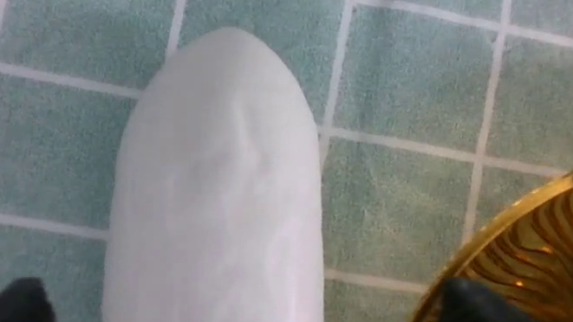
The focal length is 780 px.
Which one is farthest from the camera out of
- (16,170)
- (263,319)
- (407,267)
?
(407,267)

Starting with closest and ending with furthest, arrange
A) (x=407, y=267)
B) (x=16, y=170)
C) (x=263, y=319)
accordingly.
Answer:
1. (x=263, y=319)
2. (x=16, y=170)
3. (x=407, y=267)

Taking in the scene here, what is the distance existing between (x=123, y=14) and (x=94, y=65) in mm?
16

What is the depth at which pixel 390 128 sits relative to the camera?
0.741 feet

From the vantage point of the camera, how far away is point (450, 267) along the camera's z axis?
7.52 inches

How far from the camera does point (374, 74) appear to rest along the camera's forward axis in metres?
0.225

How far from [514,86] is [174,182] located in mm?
114

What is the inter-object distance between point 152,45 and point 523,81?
0.108 m

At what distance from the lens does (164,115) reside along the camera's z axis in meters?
0.175

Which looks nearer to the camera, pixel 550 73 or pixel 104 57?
pixel 104 57

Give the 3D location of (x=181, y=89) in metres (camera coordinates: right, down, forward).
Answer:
(-0.024, -0.016, 0.176)

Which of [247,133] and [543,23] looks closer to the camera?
[247,133]

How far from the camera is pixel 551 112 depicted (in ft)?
0.771

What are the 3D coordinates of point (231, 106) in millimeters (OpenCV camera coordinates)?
(-12, -12, 171)

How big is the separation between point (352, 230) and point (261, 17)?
0.215 feet

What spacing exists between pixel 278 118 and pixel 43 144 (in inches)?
2.83

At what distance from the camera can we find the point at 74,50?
8.23 inches

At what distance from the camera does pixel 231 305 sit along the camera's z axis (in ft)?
0.532

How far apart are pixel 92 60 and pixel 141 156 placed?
4.9 cm

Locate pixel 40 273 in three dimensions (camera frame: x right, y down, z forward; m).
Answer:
(-0.066, 0.030, 0.206)

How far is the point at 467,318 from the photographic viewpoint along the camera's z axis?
10.6 cm

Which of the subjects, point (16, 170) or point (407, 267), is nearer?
point (16, 170)

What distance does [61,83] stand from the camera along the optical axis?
20.8cm
